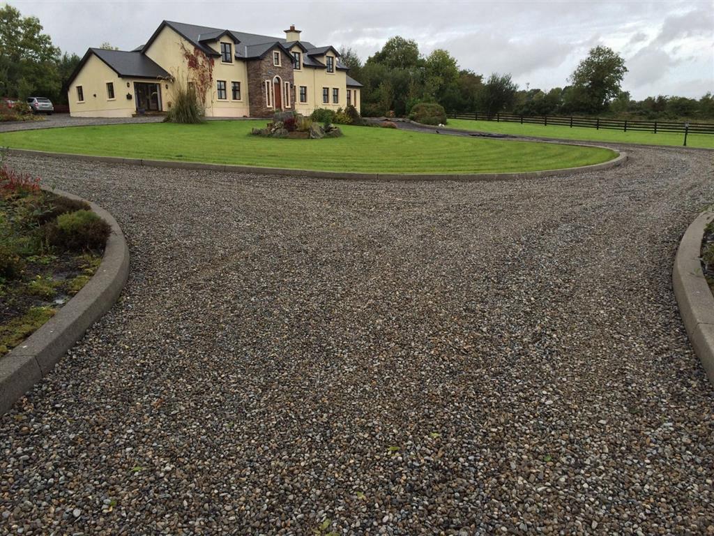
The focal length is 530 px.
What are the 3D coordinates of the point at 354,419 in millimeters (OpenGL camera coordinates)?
(-16, -974, -3443)

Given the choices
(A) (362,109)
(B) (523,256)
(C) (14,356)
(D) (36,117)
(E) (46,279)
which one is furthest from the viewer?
(A) (362,109)

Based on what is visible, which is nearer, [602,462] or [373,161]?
[602,462]

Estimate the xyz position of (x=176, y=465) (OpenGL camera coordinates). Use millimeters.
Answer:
(-1023, -1114, -3018)

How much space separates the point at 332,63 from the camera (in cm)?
4725

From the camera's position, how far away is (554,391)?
12.3 ft

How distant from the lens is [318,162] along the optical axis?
15367 millimetres

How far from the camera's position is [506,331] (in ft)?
15.3

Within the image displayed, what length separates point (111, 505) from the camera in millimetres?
2734

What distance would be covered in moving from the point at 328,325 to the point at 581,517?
2.64 m

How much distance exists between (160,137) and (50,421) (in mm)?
20780

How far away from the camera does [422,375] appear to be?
395 centimetres

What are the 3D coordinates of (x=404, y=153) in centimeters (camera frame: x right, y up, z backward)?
(162, 391, -1833)

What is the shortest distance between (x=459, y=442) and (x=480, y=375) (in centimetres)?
85

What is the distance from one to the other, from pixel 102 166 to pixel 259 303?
34.5 ft

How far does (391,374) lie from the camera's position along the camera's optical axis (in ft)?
13.0

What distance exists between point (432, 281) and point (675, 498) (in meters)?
3.37

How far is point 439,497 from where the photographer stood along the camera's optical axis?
9.16ft

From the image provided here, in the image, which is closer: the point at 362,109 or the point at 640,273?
the point at 640,273

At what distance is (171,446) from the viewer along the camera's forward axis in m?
3.17

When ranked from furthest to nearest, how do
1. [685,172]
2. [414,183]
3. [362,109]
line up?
[362,109]
[685,172]
[414,183]

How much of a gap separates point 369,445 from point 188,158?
13748mm

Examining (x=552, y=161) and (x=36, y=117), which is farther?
(x=36, y=117)
